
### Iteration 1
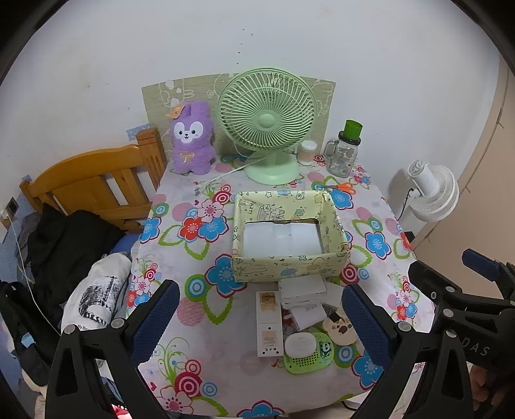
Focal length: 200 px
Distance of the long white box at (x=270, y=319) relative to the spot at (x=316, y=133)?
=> 60 cm
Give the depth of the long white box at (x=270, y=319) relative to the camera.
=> 31 cm
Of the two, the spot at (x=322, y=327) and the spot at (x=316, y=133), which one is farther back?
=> the spot at (x=316, y=133)

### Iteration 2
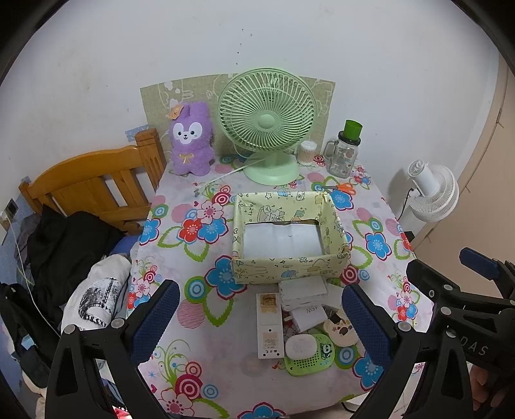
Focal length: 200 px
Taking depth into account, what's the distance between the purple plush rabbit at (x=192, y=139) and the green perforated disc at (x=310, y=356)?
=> 58 cm
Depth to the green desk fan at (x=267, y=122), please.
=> 37 cm
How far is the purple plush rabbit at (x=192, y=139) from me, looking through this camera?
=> 50 cm
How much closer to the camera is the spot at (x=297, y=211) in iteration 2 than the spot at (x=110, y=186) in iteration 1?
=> 23 cm
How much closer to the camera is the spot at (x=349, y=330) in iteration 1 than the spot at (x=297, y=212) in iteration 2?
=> 12 cm
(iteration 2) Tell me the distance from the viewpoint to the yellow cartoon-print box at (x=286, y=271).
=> 33 cm
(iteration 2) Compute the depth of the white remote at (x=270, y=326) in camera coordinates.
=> 31 cm
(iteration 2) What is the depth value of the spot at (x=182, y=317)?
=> 32 cm
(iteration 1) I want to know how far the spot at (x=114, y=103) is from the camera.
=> 42 cm
